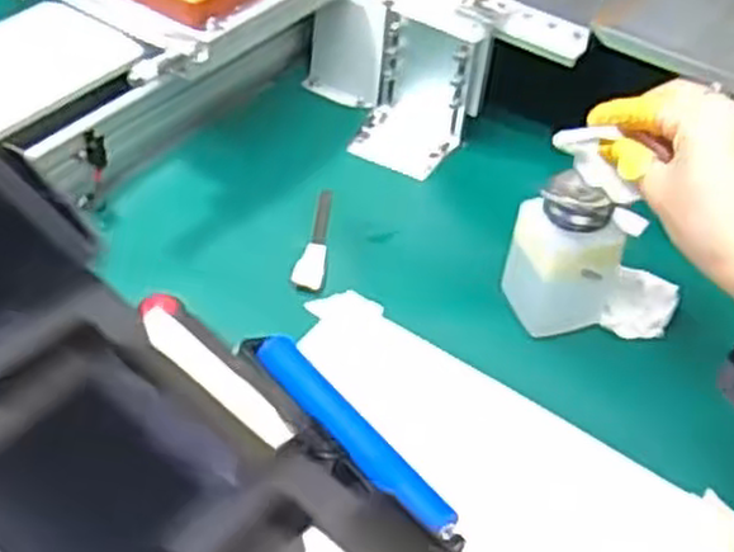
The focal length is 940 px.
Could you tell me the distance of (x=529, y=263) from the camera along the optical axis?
1.939 ft

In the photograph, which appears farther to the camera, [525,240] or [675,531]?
[525,240]

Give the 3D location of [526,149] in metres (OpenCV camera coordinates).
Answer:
(0.121, -0.096, 0.721)

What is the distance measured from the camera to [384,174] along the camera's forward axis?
2.379 feet

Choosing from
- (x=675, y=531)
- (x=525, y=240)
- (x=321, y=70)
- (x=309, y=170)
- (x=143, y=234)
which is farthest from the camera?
(x=321, y=70)

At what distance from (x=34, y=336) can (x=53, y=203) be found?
0.064 meters

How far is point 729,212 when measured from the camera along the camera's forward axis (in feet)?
1.491

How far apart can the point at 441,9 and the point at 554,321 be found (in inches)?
10.03

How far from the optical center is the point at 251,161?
727 mm

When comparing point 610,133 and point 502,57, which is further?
point 502,57

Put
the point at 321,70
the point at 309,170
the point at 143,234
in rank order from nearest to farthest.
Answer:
the point at 143,234, the point at 309,170, the point at 321,70

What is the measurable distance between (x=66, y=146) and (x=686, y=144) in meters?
0.399

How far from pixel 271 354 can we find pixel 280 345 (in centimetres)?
1.1

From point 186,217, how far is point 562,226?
27.0 cm

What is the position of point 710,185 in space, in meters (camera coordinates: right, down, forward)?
(0.166, -0.043, 0.463)

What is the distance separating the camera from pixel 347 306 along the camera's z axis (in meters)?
0.627

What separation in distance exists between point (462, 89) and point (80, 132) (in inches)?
11.28

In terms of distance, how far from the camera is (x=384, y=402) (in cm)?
56.2

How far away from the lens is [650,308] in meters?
0.630

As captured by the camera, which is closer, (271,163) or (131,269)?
(131,269)

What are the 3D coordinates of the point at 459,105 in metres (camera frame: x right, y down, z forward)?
(0.072, -0.132, 0.735)

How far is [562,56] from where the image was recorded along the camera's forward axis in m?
0.683

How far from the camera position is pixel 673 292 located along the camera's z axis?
62.8 centimetres
